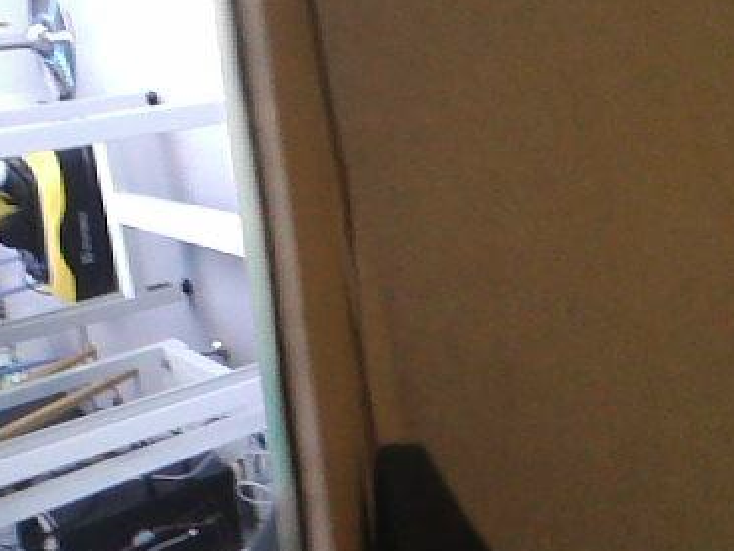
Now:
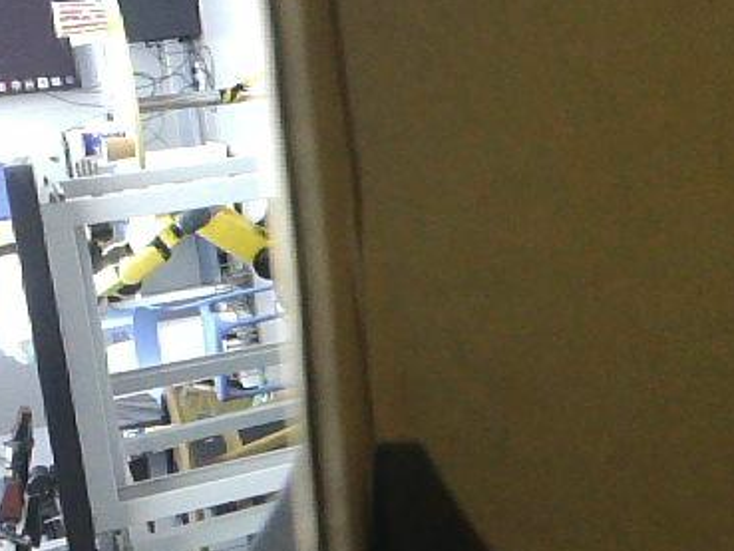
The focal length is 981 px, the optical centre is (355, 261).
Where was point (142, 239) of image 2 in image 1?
out of view
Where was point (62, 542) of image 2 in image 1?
out of view
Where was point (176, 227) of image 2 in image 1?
out of view
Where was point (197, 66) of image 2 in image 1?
out of view
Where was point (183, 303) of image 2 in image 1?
out of view
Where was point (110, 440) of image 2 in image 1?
out of view
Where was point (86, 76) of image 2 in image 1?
out of view
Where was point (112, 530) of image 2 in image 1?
out of view
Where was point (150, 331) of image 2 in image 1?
out of view
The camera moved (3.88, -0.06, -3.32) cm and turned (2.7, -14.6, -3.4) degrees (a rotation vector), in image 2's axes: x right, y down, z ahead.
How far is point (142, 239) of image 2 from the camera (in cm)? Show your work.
Same point in image 1: out of view, so can't triangulate
Depth ≈ 376.8 cm
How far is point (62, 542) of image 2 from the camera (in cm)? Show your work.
Same point in image 1: out of view, so can't triangulate
Depth ≈ 181.3 cm
